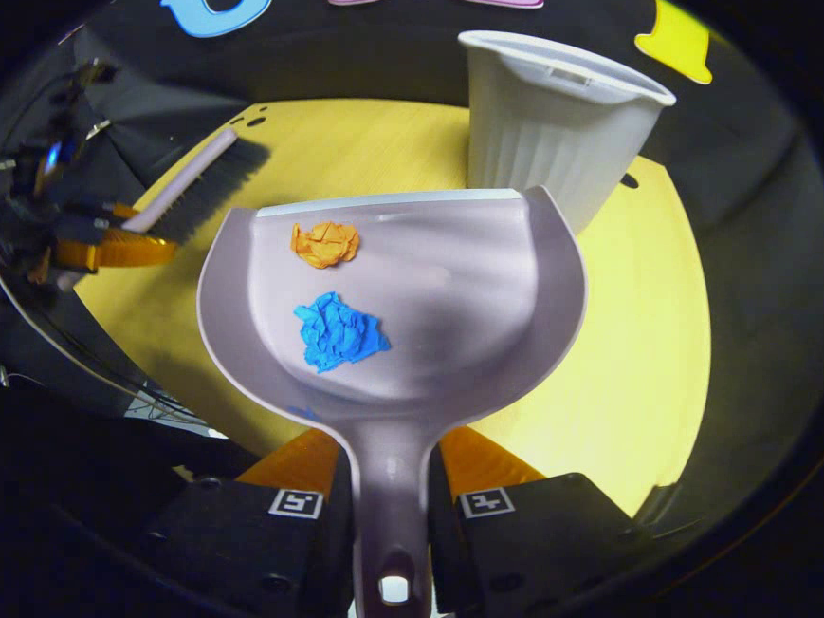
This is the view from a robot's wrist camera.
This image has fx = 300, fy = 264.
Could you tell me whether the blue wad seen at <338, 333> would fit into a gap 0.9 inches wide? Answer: no
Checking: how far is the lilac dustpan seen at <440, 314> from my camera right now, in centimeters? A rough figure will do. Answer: It's about 16 centimeters away.
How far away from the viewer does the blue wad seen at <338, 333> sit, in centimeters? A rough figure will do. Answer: I'd estimate 16 centimeters.
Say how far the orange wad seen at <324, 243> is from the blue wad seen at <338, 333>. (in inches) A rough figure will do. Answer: ~2 inches
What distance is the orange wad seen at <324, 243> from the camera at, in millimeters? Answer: Roughly 173 millimeters.
